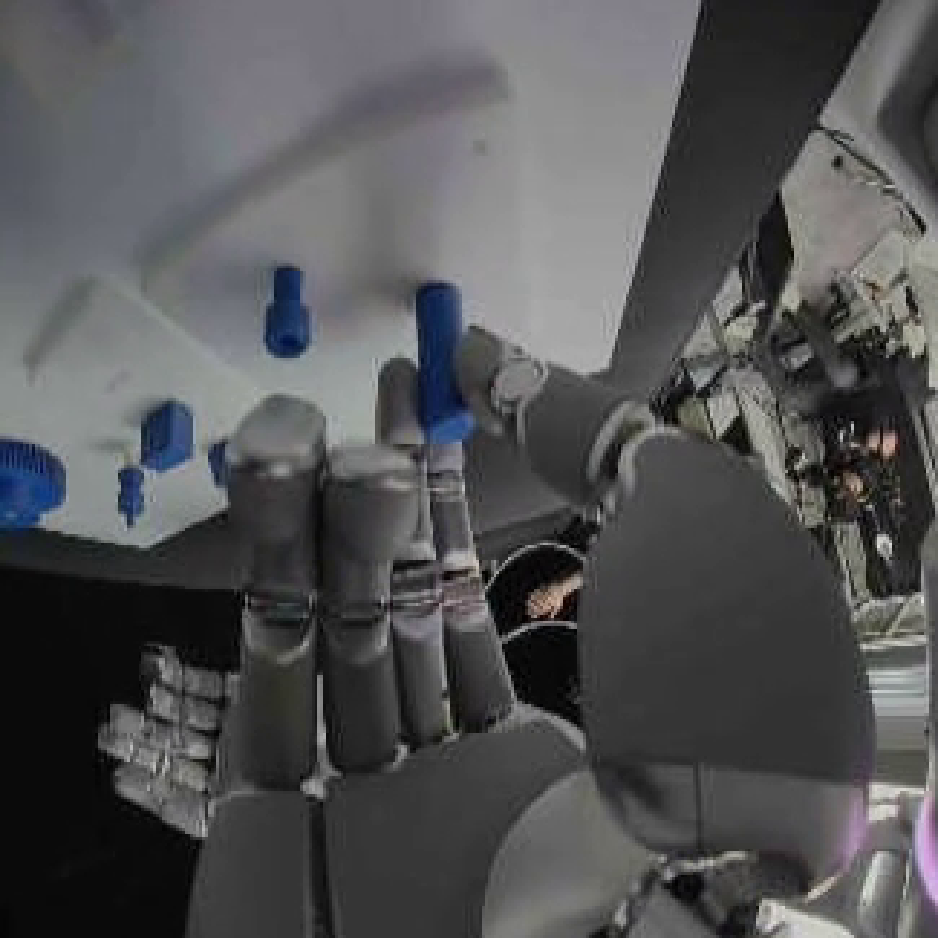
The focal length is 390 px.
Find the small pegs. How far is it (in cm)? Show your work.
Pixel: (287, 310)
Endpoints: (287, 266), (287, 359)
Span in pixels = 359 - 266 = 93 px
Real span ~ 2.1 cm
Distance = focal length * real span / span in pixels = 390 * 2.1 / 93 = 8.8 cm
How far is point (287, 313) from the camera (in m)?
0.086
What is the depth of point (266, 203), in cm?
7.3
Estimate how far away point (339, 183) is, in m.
0.076
